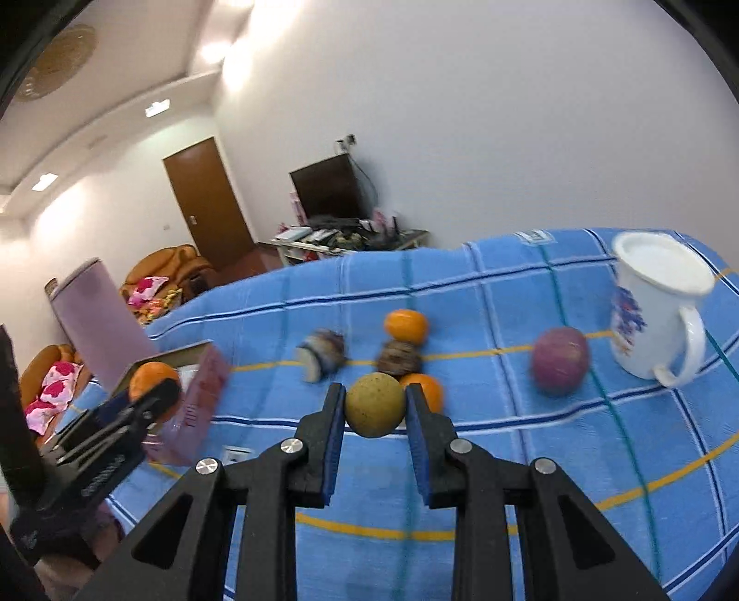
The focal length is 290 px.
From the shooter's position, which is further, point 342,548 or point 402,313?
point 402,313

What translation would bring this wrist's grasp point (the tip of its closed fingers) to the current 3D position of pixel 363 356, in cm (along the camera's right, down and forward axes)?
(-1.0, 0.0, 14.7)

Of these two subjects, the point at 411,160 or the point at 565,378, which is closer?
the point at 565,378

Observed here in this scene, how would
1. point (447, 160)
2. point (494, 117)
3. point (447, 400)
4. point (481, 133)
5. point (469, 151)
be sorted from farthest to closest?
point (447, 160) → point (469, 151) → point (481, 133) → point (494, 117) → point (447, 400)

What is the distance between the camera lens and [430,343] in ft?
0.875

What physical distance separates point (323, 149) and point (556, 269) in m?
2.036

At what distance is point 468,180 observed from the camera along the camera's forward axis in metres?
1.171

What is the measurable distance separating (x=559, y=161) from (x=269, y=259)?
3540mm

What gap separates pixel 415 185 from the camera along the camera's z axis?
4.650 ft

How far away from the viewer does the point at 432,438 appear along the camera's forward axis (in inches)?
3.20

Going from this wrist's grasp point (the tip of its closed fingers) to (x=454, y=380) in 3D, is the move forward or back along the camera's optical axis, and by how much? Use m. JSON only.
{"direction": "forward", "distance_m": 0.093}

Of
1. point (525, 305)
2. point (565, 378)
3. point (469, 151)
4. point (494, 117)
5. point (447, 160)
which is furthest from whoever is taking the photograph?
point (447, 160)

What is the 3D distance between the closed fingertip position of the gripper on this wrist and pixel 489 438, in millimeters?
99

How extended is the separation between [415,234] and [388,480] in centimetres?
148.0

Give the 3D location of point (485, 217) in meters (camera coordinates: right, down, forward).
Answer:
(0.537, -0.478, 1.217)

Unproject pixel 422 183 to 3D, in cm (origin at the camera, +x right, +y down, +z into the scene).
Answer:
(26.7, -71.5, 137.5)

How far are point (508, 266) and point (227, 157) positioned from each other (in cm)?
455.1

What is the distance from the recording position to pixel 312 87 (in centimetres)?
146.3

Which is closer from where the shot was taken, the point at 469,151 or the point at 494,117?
the point at 494,117

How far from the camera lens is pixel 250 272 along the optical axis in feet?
11.204

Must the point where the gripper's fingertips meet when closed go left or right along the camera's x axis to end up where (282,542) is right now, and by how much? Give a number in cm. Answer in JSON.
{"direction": "left", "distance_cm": 1.9}

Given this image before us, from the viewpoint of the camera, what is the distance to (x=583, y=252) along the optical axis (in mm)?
234

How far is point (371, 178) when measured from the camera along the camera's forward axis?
5.335 ft

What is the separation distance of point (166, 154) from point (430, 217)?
4.077 m

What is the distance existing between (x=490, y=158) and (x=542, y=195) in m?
0.276

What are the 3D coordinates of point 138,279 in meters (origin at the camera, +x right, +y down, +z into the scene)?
(-2.942, -0.492, 2.654)

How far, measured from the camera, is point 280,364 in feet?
0.967
